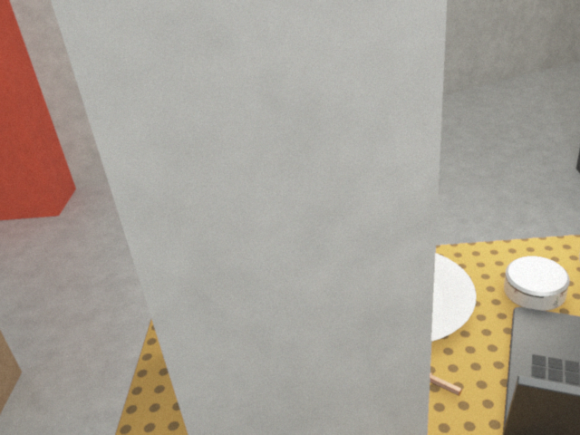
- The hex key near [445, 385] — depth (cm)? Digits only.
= 69.0
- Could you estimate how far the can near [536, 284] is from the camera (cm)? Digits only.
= 78.0
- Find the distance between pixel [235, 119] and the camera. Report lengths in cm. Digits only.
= 29.7
